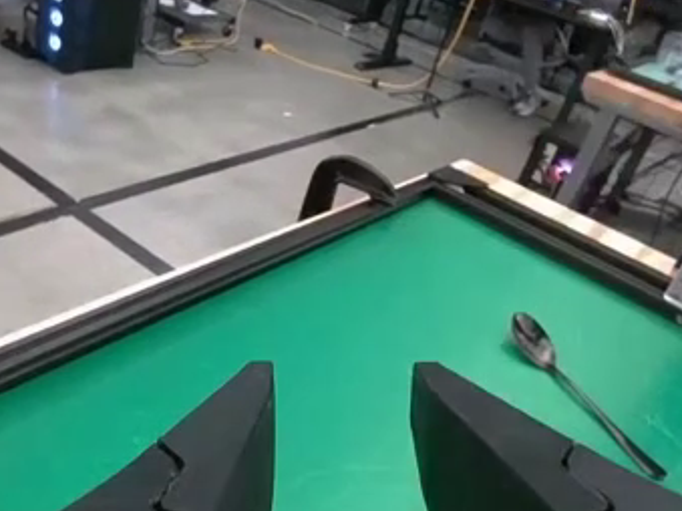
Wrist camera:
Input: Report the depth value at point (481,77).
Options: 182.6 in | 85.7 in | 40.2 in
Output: 182.6 in
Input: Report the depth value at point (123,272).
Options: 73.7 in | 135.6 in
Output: 73.7 in
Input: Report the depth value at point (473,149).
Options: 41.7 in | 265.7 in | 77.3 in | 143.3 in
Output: 143.3 in
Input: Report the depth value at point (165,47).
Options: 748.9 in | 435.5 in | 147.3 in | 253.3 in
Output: 147.3 in
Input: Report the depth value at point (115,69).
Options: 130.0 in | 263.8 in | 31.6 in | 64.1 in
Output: 130.0 in
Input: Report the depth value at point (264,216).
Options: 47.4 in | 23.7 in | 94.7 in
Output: 94.7 in
